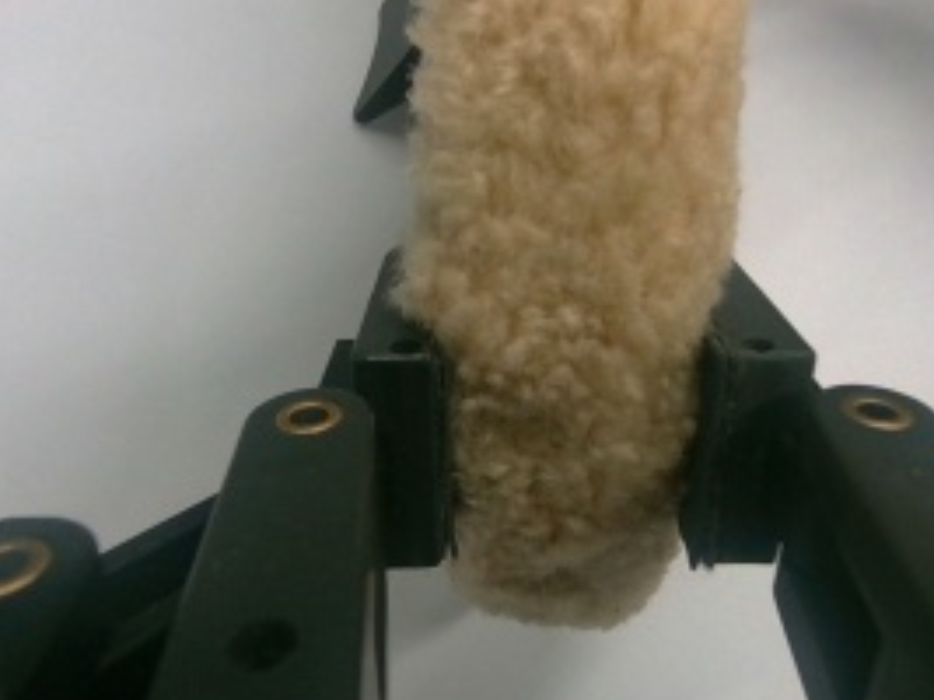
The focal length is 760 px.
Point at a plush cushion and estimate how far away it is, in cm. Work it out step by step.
Position in the image: (568, 264)
Edge pixels: (403, 254), (724, 275)
Apparent span = sqrt((724 - 403)^2 + (275 - 254)^2) = 322 px
Physical span ≈ 3.9 cm
Distance = focal length * physical span / apparent span = 760 * 3.9 / 322 = 9.2 cm
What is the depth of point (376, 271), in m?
0.18
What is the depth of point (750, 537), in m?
0.09
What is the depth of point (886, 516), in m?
0.06
